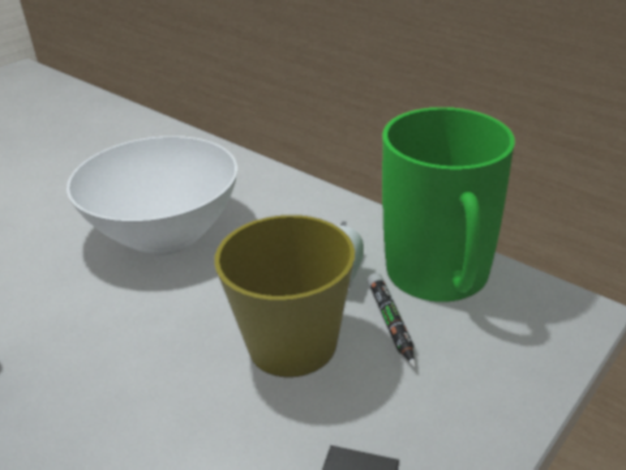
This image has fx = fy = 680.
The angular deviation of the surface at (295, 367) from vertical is 9 deg.
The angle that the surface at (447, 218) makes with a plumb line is 1 deg.
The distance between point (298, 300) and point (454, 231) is 5.2 inches.
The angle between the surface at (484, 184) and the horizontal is 90 deg.
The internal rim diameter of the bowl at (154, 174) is 5.1 inches.
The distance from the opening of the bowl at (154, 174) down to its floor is 2.3 inches.
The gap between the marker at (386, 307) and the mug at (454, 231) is 0.3 inches.
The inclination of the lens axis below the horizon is 36 deg.
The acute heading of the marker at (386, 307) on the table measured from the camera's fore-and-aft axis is 10 deg.
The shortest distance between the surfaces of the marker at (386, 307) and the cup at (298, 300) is 1.4 inches.
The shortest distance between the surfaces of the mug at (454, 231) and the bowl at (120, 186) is 4.8 inches.
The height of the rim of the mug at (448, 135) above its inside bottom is 4.5 inches.
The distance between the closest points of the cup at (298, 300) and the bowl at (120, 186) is 2.7 inches.
